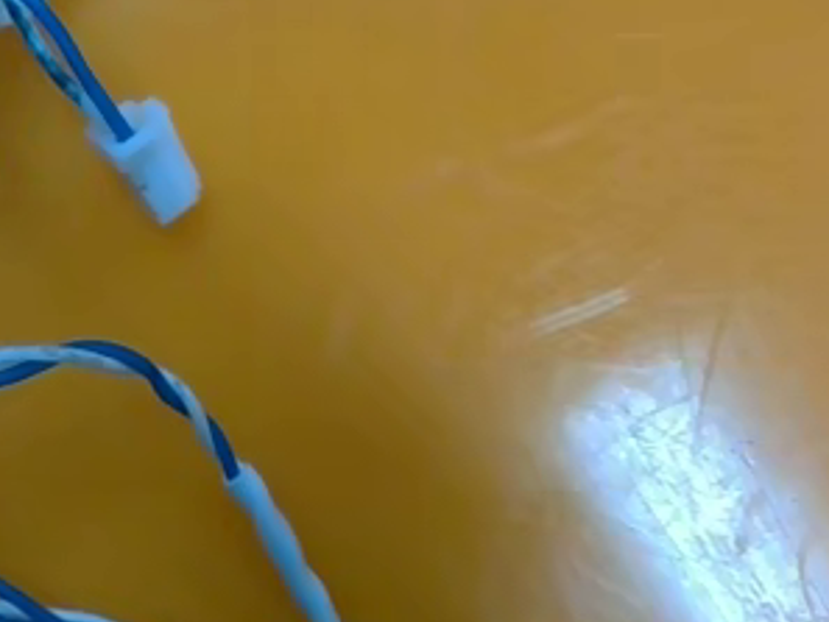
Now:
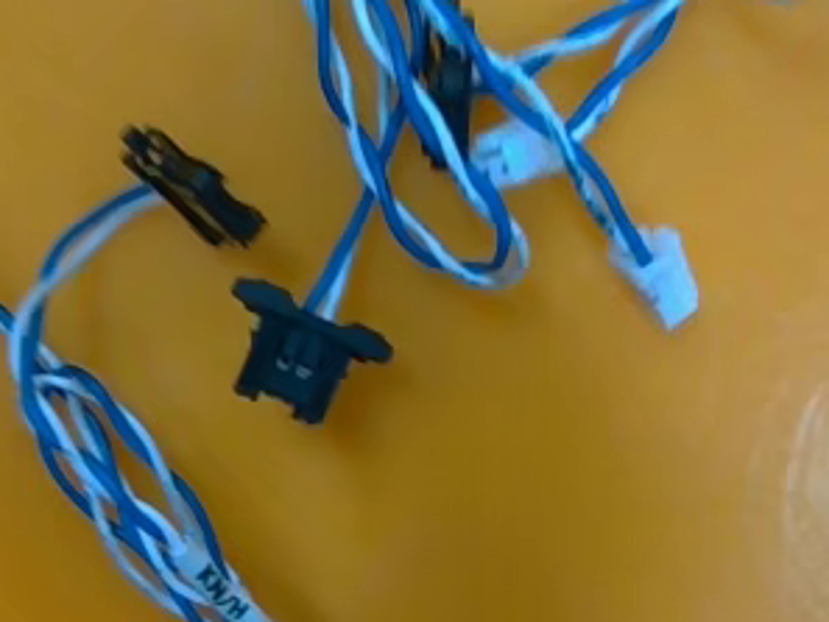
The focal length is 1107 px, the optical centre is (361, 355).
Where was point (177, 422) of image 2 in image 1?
out of view
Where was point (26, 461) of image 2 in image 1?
out of view
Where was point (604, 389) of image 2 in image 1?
[102, 299]
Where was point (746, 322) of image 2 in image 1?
[264, 215]
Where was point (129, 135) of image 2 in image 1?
out of view
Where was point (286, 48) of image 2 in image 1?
out of view
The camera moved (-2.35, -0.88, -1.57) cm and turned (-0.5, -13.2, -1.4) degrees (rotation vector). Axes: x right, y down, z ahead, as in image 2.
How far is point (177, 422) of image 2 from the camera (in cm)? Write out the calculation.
In image 1: out of view, so can't triangulate
Estimated depth ≈ 11.3 cm
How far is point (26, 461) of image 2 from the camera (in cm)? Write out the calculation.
In image 1: out of view, so can't triangulate
Estimated depth ≈ 11.6 cm
